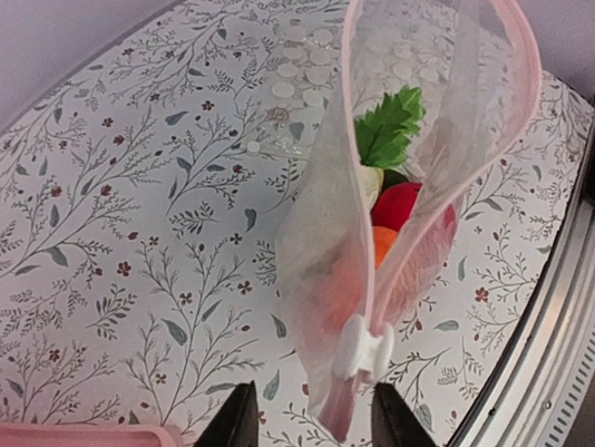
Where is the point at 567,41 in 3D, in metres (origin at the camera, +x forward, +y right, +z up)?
(0.544, 0.519, 0.347)

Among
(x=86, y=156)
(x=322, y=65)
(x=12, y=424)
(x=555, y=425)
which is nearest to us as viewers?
(x=12, y=424)

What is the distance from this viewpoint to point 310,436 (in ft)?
1.072

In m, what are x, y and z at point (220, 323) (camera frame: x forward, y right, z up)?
(0.369, -0.078, -0.101)

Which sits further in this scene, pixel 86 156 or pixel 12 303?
pixel 86 156

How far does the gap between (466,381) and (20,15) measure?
72.7cm

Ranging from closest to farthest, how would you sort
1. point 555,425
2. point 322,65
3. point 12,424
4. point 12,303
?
point 12,424
point 555,425
point 12,303
point 322,65

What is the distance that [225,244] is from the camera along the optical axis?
40.3 cm

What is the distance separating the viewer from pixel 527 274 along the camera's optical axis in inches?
15.78

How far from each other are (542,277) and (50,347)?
58.0 centimetres

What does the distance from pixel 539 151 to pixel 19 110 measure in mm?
802

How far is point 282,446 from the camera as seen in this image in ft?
1.055

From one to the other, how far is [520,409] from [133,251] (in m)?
0.464

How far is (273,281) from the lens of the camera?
0.388 metres

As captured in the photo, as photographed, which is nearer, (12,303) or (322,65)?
(12,303)

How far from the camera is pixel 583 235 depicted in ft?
1.397

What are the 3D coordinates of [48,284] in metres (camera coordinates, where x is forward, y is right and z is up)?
(0.371, -0.286, -0.073)

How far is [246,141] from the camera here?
1.494 feet

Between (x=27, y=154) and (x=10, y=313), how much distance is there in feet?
0.734

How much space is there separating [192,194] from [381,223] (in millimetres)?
230

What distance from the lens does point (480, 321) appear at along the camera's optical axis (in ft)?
1.237

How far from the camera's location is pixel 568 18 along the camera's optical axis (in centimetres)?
50.6

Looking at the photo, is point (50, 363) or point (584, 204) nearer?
point (50, 363)
